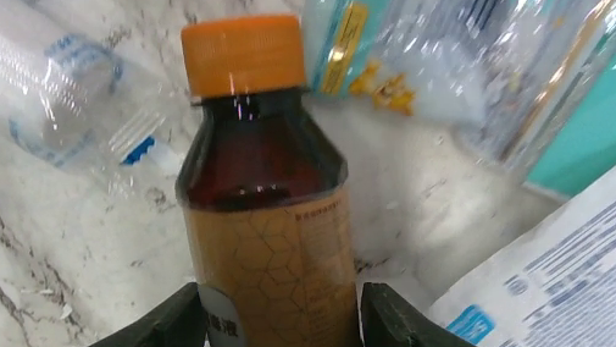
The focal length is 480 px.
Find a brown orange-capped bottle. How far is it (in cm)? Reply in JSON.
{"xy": [261, 194], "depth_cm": 10.4}
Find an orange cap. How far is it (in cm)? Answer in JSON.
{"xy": [248, 54], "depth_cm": 10.1}
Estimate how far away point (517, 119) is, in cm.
12.5
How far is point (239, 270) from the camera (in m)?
0.110
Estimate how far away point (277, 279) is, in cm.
11.0
